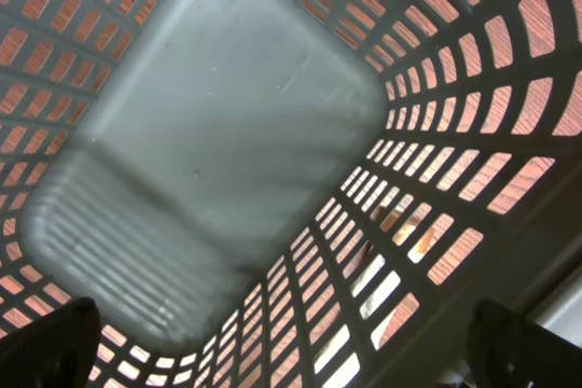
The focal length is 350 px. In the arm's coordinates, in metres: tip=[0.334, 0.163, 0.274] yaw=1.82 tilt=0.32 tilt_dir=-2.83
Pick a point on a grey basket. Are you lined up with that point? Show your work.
Grey basket: pixel (465, 213)
Where the gripper would land: (282, 192)
Offset right in the image: about 0.082 m
Offset up in the image: about 0.017 m (measured in the arm's xy plane; from this camera angle, the point appears below the landing spot)
Image right, in the arm's axes = (cos(yaw), sin(yaw)) = (cos(1.82), sin(1.82)) = (-0.247, 0.969)
Image up, in the arm's axes = (-sin(yaw), cos(yaw)) = (-0.969, -0.247)
Move = offset right * image right + offset up * image up = 0.082 * (-0.247, 0.969) + 0.017 * (-0.969, -0.247) = (-0.037, 0.075) m
Target = tip + move = (0.334, 0.163) + (-0.037, 0.075) = (0.297, 0.238) m
Distance to move = sqrt((-0.037)^2 + 0.075^2) = 0.084 m
Lined up (within 0.02 m)? 0.084 >= 0.02, so no
